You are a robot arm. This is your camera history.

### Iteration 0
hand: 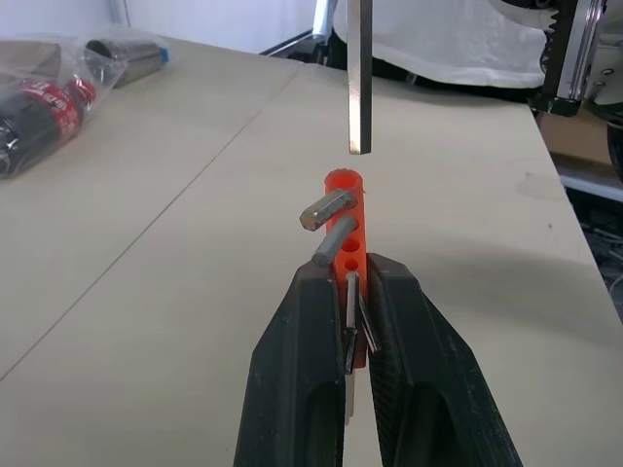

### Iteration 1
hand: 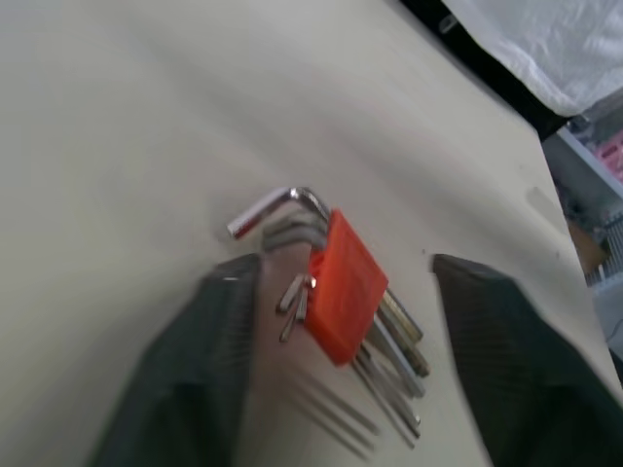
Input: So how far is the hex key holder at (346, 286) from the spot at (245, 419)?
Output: Roughly 1.5 inches.
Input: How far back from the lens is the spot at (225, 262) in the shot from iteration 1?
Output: Roughly 4.0 inches.
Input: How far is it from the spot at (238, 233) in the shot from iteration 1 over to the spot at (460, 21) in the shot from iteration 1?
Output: Roughly 18.8 inches.
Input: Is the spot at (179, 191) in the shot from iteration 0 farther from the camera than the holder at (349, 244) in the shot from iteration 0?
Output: Yes.
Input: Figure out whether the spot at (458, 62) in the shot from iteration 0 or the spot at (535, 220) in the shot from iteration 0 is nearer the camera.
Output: The spot at (535, 220) in the shot from iteration 0.
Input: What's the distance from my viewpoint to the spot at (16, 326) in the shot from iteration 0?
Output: Roughly 9.0 inches.
